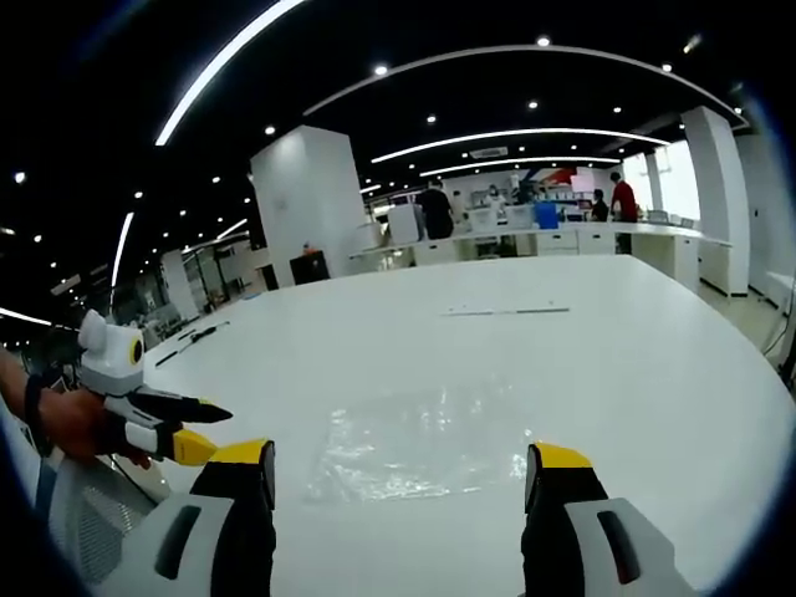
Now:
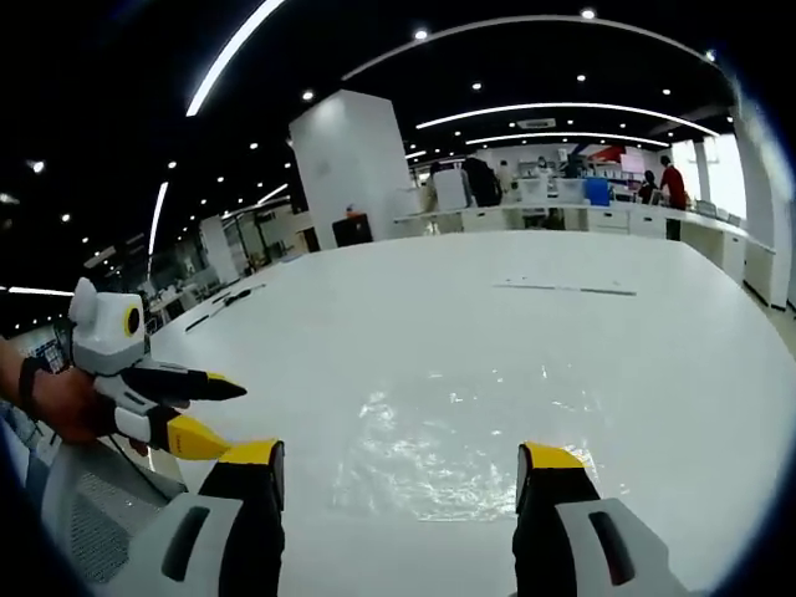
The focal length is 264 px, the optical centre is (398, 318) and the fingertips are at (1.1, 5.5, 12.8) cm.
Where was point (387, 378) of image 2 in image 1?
[348, 398]
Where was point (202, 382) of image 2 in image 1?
[195, 407]
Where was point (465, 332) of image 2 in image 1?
[417, 357]
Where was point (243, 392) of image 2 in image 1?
[229, 416]
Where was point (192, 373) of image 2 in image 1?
[185, 399]
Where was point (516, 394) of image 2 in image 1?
[464, 409]
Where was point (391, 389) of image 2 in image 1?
[352, 406]
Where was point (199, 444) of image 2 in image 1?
[199, 451]
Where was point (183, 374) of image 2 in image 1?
[178, 400]
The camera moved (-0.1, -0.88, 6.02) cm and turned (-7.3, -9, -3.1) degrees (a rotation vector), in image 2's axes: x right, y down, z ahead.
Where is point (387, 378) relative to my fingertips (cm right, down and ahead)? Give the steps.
Match in image 1: (348, 398)
Lens distortion: too large to triangulate
Estimated depth ≈ 32.1 cm
Right of the camera = (x − centre x) × depth ÷ focal length = (387 − 398) × 32.1 ÷ 264 = -1.3 cm
Down from the camera = (y − centre y) × depth ÷ focal length = (378 − 318) × 32.1 ÷ 264 = 7.3 cm
Offset = (right, down, depth) − fingertips = (-1.3, 7.3, 32.1) − (1.1, 5.5, 12.8) = (-2.4, 1.8, 19.3) cm
Would closing now pinch that exact spot? no
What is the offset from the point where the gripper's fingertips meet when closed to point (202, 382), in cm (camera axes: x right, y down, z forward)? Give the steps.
Match in image 1: (195, 407)
Lens distortion: too large to triangulate
Estimated depth ≈ 22.2 cm
Right of the camera ≈ -21.3 cm
Down from the camera ≈ 6.9 cm
Offset = (right, down, depth) − fingertips = (-21.3, 6.9, 22.2) − (1.1, 5.5, 12.8) = (-22.4, 1.4, 9.4) cm
Would closing now pinch that exact spot? no
